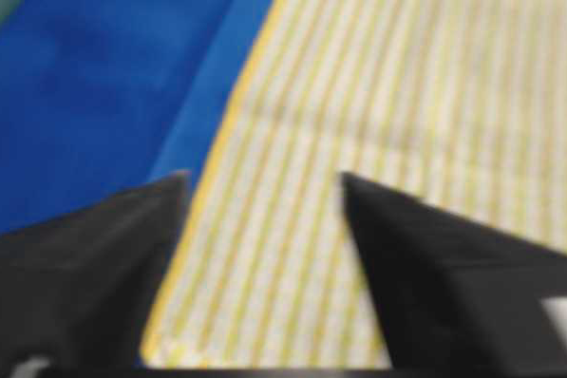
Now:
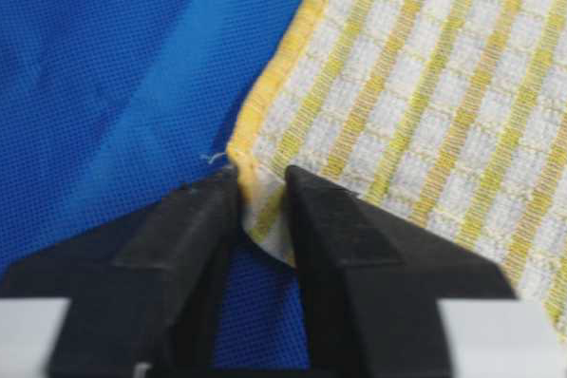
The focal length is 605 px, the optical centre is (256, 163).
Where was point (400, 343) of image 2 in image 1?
on the gripper
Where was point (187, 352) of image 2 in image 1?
on the gripper
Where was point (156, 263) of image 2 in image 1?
on the gripper
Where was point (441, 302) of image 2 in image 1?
on the gripper
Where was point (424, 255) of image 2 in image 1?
on the gripper
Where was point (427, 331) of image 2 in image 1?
on the gripper
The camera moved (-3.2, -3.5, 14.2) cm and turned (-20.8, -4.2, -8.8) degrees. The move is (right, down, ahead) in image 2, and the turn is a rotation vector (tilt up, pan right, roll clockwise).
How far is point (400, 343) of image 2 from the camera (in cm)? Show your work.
Match in image 1: it moves with the camera, so can't triangulate
Estimated depth ≈ 6.9 cm
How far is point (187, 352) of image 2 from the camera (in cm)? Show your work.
Match in image 1: it moves with the camera, so can't triangulate
Estimated depth ≈ 8.8 cm
